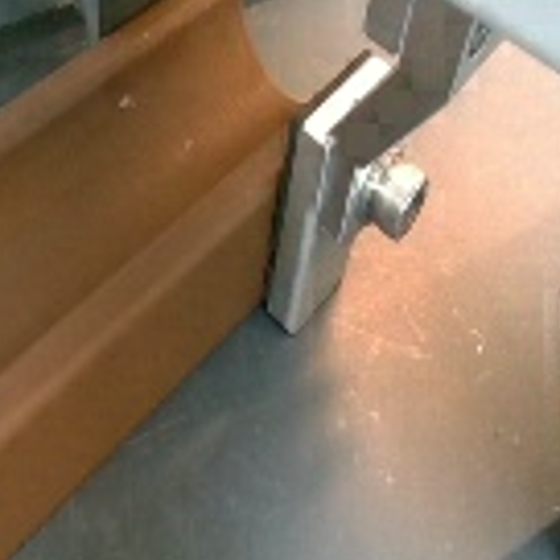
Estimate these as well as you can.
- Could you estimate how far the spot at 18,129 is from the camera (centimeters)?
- 12.5 centimeters
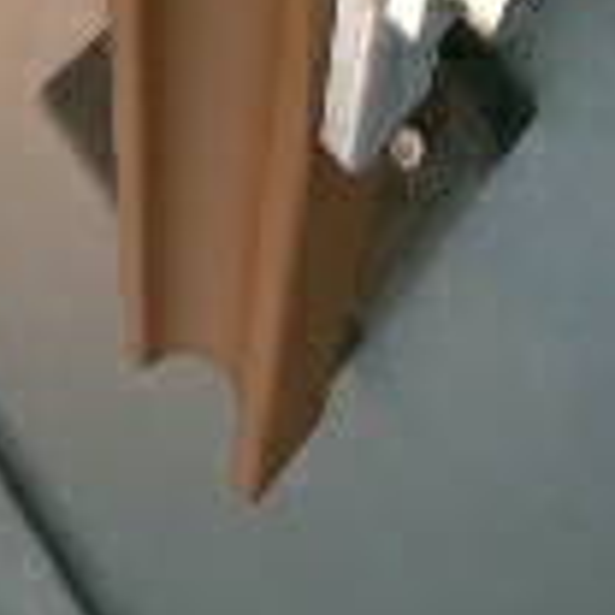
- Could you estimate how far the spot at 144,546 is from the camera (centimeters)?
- 36.7 centimeters
